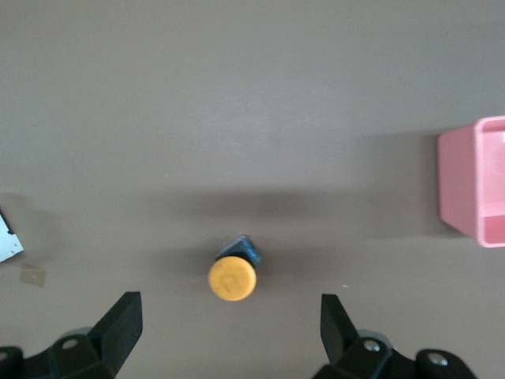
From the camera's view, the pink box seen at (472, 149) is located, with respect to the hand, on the right.
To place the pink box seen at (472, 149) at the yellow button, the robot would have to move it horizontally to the left in the image.
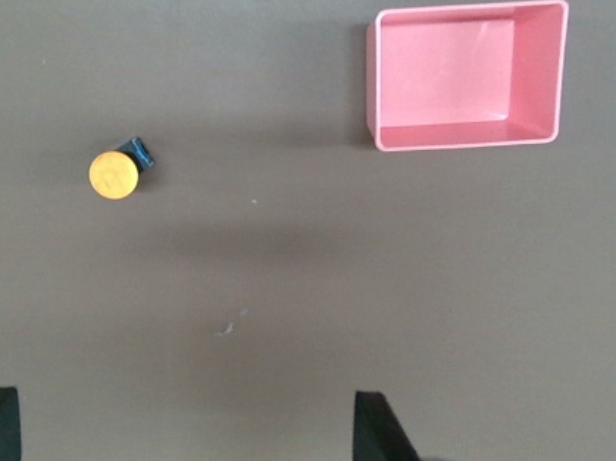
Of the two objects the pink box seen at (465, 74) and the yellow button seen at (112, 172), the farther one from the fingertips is the pink box.
